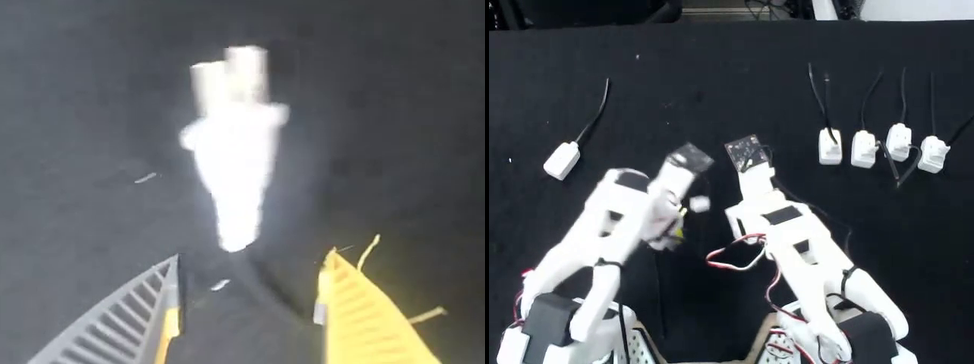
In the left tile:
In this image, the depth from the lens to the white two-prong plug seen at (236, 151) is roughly 5.2 in.
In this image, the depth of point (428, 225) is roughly 5.7 in.
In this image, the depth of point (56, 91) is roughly 5.1 in.
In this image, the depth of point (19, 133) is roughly 5.2 in.
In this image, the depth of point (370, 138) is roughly 5.3 in.
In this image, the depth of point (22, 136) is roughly 5.2 in.
